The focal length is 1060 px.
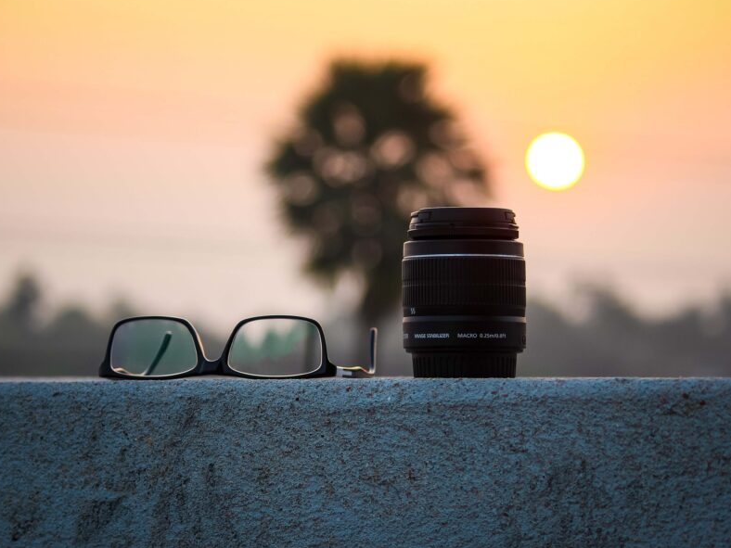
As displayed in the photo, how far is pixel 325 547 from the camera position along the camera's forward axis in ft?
6.44

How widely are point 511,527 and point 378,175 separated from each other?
23.3m

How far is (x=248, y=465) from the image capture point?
6.51 ft

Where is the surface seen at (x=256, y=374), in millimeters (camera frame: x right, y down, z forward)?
(-220, 202, 2133)

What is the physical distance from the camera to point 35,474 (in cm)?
201

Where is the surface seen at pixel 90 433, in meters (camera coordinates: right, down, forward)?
(-0.52, 0.30, 2.01)

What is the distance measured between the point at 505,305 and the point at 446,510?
41 centimetres

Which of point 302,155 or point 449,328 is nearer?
point 449,328

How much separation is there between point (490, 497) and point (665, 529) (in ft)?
1.05

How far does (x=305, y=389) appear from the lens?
199 centimetres

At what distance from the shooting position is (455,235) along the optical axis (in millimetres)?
2086

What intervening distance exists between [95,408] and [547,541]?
882mm

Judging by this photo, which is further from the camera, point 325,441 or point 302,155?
point 302,155

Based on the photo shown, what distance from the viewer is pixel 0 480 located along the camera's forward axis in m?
2.02

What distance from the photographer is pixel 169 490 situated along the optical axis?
1983mm

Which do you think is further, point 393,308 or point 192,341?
point 393,308

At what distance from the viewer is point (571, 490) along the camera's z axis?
6.32ft

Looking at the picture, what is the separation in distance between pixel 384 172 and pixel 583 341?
20.9 m

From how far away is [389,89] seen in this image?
994 inches

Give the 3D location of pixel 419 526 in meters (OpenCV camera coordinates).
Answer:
(0.10, 0.46, 1.95)

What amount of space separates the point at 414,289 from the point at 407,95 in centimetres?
2356
